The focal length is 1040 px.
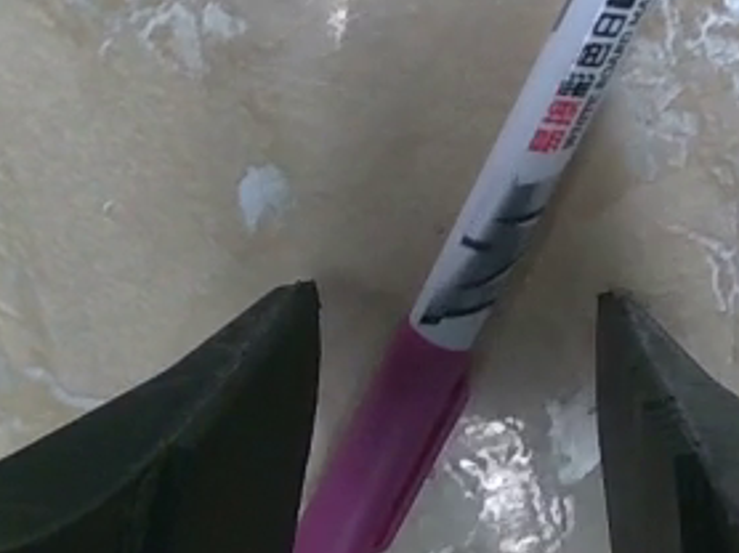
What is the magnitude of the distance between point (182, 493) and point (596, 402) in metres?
0.08

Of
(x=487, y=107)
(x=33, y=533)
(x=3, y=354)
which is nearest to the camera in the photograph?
(x=33, y=533)

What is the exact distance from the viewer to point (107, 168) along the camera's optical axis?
15.9 centimetres

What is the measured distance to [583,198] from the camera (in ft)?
0.48

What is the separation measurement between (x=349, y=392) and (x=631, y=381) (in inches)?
2.42

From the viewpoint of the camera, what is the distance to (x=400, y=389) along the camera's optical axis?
0.15 metres

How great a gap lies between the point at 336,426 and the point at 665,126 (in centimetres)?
6.9

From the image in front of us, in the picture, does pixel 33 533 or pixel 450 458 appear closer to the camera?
pixel 33 533

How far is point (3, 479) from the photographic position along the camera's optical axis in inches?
3.35

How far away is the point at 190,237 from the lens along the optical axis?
16.1cm

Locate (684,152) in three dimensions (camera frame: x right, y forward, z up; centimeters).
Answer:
(4.5, 14.3, 1.7)

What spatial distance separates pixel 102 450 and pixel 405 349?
66mm

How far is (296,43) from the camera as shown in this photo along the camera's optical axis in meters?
0.15

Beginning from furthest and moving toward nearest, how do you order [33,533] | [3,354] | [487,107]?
[3,354]
[487,107]
[33,533]

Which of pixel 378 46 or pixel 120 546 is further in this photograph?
pixel 378 46

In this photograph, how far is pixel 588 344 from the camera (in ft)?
0.51

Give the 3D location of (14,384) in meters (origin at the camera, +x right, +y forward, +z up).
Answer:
(-0.055, 0.174, -0.016)

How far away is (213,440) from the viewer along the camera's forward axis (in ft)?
0.32

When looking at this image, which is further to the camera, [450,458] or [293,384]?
[450,458]

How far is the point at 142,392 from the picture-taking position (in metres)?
0.11

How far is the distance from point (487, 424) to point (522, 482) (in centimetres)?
1.1

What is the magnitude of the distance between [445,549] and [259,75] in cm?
8.0

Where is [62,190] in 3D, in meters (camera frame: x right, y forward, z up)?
(-0.045, 0.162, 0.013)
